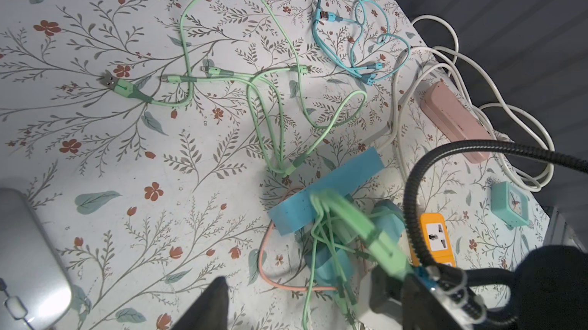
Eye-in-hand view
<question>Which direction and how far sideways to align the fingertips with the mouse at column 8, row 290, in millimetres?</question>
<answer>212 left</answer>
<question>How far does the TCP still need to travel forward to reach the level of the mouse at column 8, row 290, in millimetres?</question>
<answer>53</answer>
